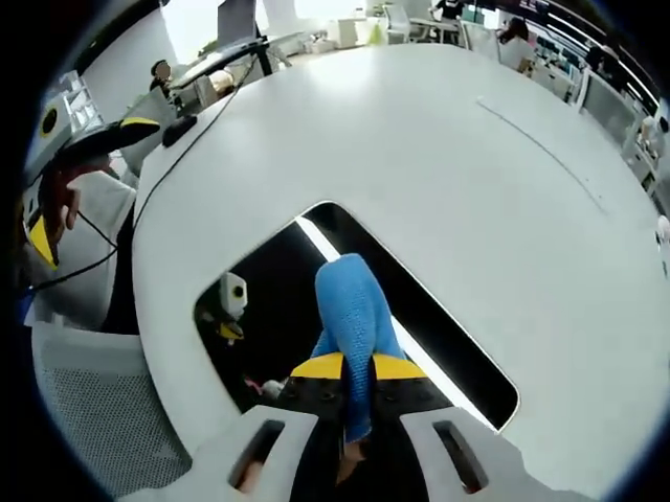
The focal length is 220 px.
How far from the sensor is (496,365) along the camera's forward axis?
11.3 centimetres

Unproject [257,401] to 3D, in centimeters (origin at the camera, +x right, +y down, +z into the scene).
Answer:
(-6.2, 10.0, 11.9)

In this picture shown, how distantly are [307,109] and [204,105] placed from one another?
6.281ft

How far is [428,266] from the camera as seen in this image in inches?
5.99

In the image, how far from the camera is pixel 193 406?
0.390 ft

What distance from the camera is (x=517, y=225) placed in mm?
158

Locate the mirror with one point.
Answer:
(461, 350)

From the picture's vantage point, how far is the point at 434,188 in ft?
0.60

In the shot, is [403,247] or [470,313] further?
[403,247]

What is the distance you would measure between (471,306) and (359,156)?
0.17m

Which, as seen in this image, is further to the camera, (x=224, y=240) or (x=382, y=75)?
(x=382, y=75)

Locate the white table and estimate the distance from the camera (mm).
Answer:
(440,156), 200 mm

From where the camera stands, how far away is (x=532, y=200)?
168mm

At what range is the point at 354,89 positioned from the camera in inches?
11.40

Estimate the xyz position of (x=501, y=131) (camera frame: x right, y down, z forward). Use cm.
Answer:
(22.3, -17.8, 22.2)

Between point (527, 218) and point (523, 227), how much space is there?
0.050 ft

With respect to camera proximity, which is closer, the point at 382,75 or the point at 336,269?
the point at 336,269

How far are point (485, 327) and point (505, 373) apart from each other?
40 mm

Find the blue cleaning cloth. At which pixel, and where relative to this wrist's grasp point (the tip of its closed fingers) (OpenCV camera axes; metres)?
(355, 313), offset (-0.007, -0.025, -0.013)

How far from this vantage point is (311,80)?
33.7 cm
